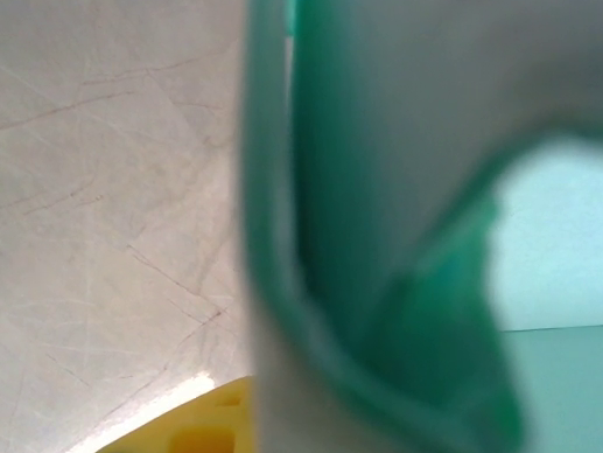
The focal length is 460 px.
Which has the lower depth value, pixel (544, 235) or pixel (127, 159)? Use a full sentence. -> Between pixel (127, 159) and pixel (544, 235), the nearer to the camera turns out to be pixel (544, 235).
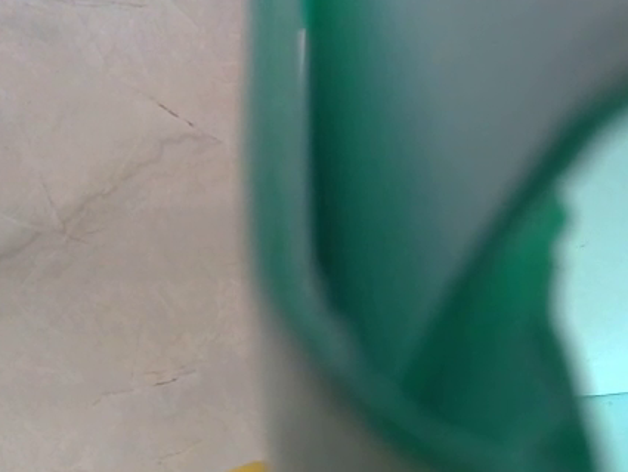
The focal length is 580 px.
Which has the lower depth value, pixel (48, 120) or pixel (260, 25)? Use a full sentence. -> Between pixel (260, 25) and pixel (48, 120), the nearer to the camera turns out to be pixel (48, 120).
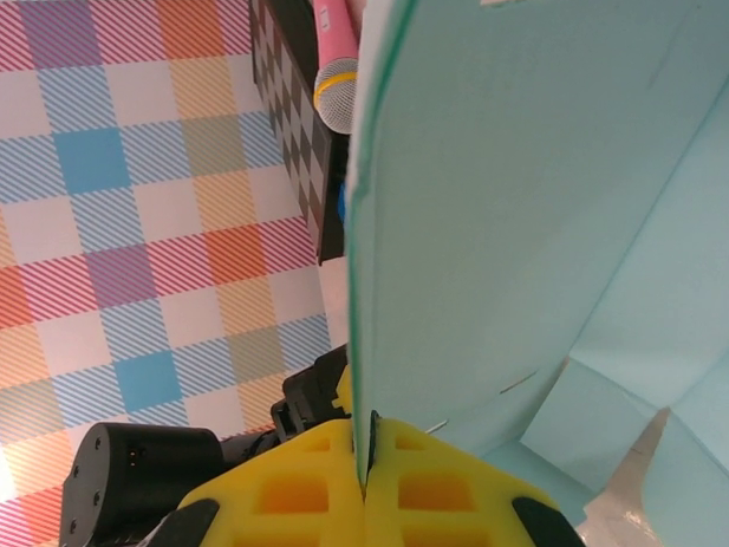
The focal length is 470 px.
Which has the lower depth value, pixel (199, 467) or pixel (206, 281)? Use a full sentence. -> Between pixel (206, 281) and pixel (199, 467), the nearer to the camera turns out to be pixel (199, 467).
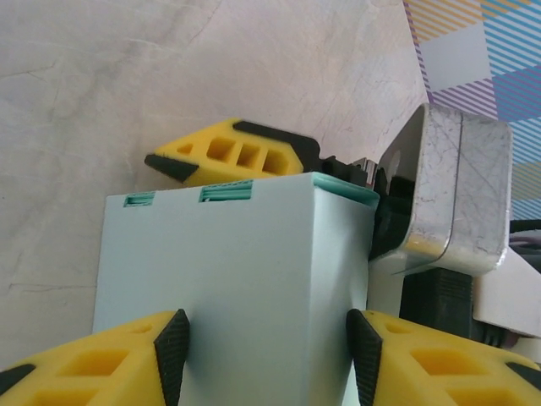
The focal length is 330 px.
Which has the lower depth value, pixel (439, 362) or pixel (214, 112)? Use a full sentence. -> Between pixel (214, 112) and pixel (439, 362), the nearer to the camera turns out to be pixel (439, 362).
